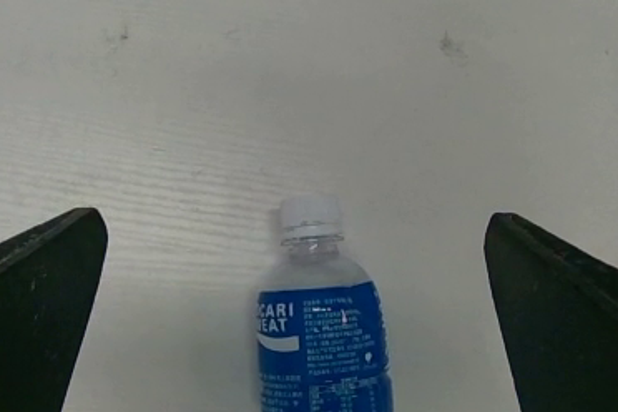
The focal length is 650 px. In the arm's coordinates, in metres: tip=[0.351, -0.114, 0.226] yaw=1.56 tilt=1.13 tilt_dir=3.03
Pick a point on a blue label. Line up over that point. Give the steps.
Blue label: pixel (323, 356)
Going straight down, the gripper lands at: (223, 268)
Error right in the picture ≈ 0.040 m
Error up in the picture ≈ -0.041 m
Picture right, in the arm's axes = (cos(yaw), sin(yaw)) = (cos(1.56), sin(1.56)) = (0.011, 1.000)
Picture up, in the arm's axes = (-sin(yaw), cos(yaw)) = (-1.000, 0.011)
Move = error right × picture right + error up × picture up = 0.040 × (0.011, 1.000) + (-0.041) × (-1.000, 0.011) = (0.041, 0.040) m
New position = tip + move = (0.351, -0.114) + (0.041, 0.040) = (0.392, -0.074) m
Length of the move = √(0.041² + 0.040²) = 0.057 m
Lined up to begin with (within 0.02 m)? 0.057 ≥ 0.02, so no
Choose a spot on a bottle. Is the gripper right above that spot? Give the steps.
Bottle: pixel (319, 321)
Going straight down, the gripper lands at: (223, 268)
Error right in the picture ≈ 0.039 m
Error up in the picture ≈ -0.026 m
Picture right, in the arm's axes = (cos(yaw), sin(yaw)) = (cos(1.56), sin(1.56)) = (0.011, 1.000)
Picture up, in the arm's axes = (-sin(yaw), cos(yaw)) = (-1.000, 0.011)
Move = error right × picture right + error up × picture up = 0.039 × (0.011, 1.000) + (-0.026) × (-1.000, 0.011) = (0.026, 0.039) m
New position = tip + move = (0.351, -0.114) + (0.026, 0.039) = (0.377, -0.075) m
Length of the move = √(0.026² + 0.039²) = 0.047 m
Lined up (within 0.02 m)? 0.047 ≥ 0.02, so no
